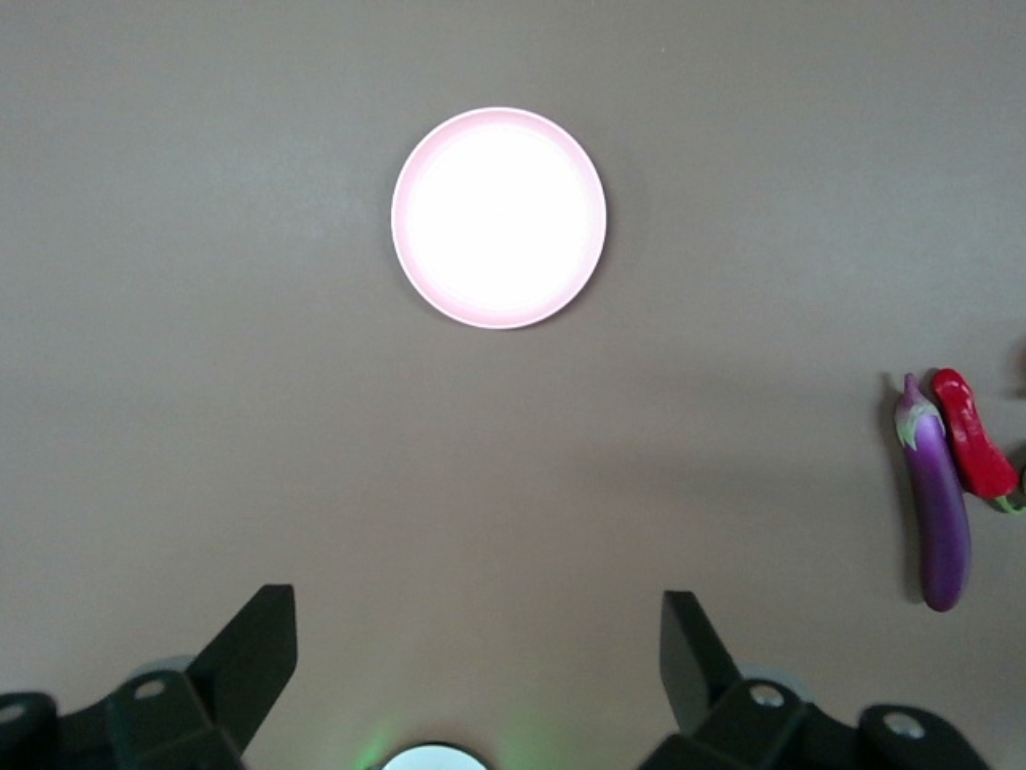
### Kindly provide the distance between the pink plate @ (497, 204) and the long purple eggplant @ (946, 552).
556 millimeters

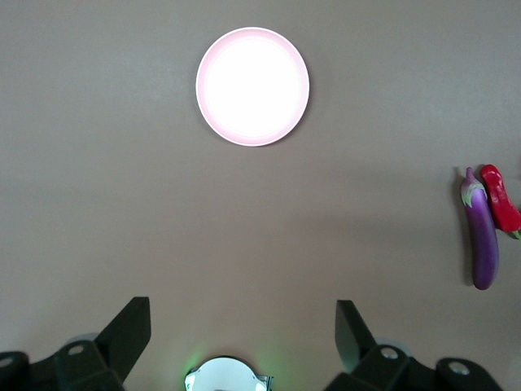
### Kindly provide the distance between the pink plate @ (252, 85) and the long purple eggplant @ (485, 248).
532 millimeters

